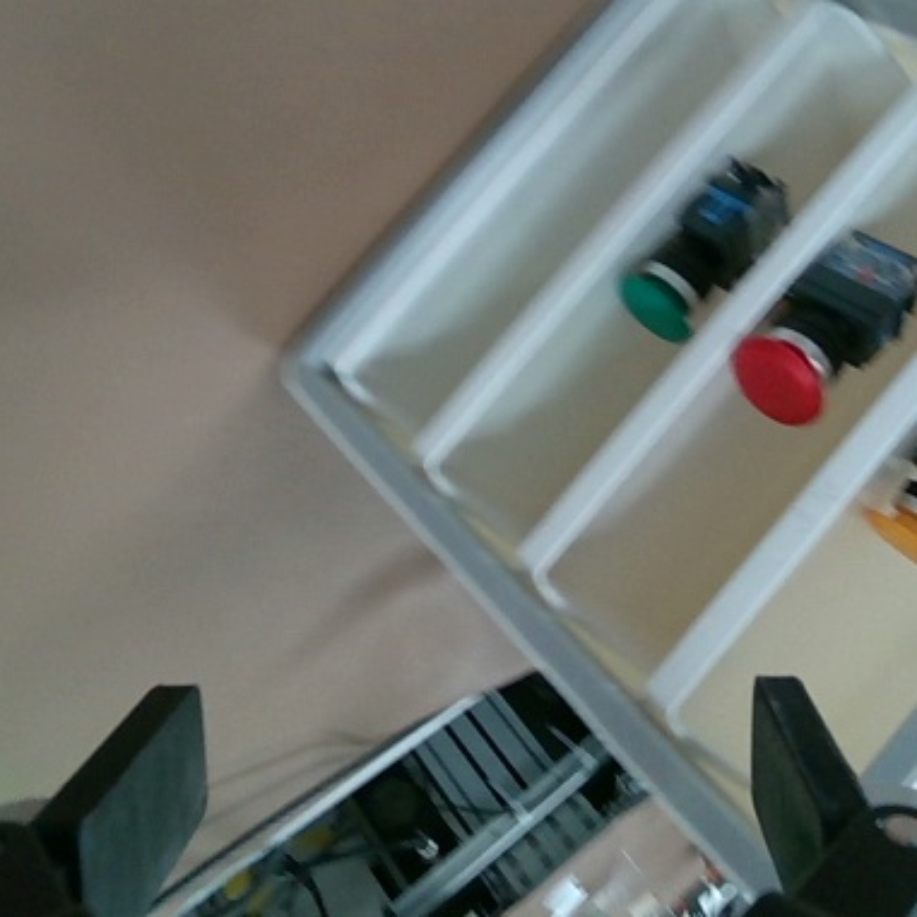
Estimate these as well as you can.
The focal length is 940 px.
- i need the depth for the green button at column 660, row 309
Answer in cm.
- 38.1 centimetres.
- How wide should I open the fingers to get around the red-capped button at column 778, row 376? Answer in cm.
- 3.5 centimetres.
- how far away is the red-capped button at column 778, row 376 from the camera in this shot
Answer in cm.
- 32.6 centimetres.
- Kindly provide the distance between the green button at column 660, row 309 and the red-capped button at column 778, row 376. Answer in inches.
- 2.8 inches.
